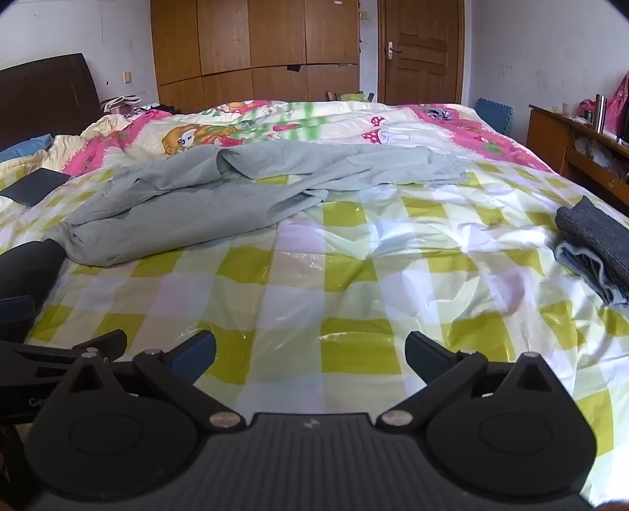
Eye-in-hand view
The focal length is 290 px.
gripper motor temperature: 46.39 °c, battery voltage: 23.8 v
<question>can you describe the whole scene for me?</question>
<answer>it's a bedroom with a big bed covered by a shiny green and white checked sheet, with a colourful cartoon-print cover towards the back. a long grey garment is spread across the bed and some folded dark clothing sits at the right edge. behind it are wooden cupboards and a brown door, and black gripper parts show at the bottom of the frame.</answer>
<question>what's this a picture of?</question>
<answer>a gripper's view over a bed with some clothes lying on it, in a room with wooden cupboards and a door.</answer>
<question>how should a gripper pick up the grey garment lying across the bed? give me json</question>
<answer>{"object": "grey garment", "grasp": "pinch a raised fold from above", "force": "gentle but firm", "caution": "avoid catching the sheet underneath", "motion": "lift slowly so it doesn't snag"}</answer>
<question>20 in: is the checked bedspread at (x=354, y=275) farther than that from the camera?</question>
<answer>no</answer>
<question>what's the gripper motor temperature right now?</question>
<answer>46.39 °c</answer>
